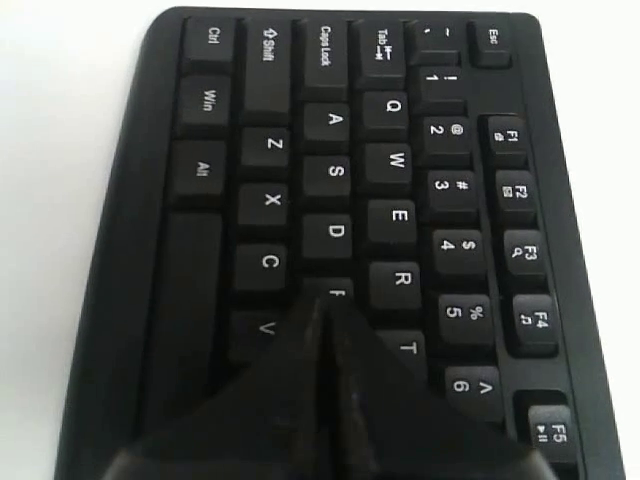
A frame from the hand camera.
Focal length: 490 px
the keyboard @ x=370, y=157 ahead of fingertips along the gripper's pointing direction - 5 cm.
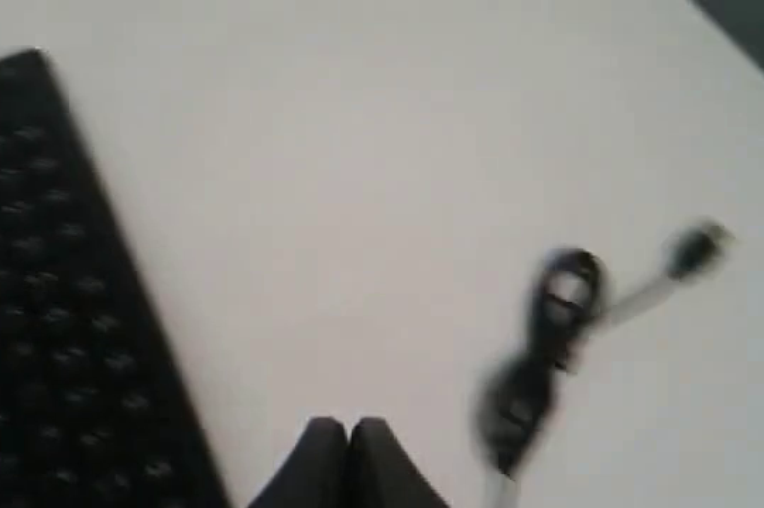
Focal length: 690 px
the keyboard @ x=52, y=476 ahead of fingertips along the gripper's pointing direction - 14 cm.
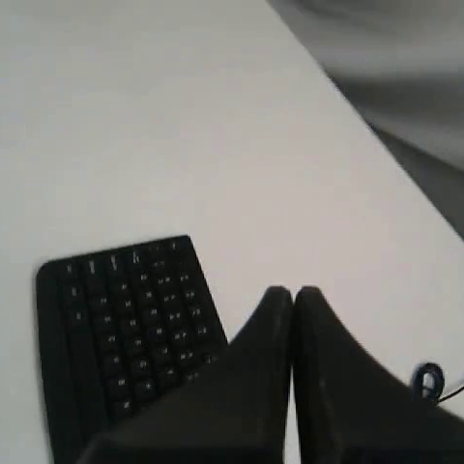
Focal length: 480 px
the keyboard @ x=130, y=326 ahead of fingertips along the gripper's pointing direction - 25 cm.
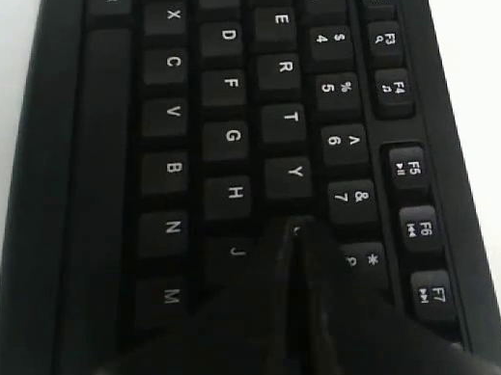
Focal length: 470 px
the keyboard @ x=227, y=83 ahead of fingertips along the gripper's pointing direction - 6 cm.
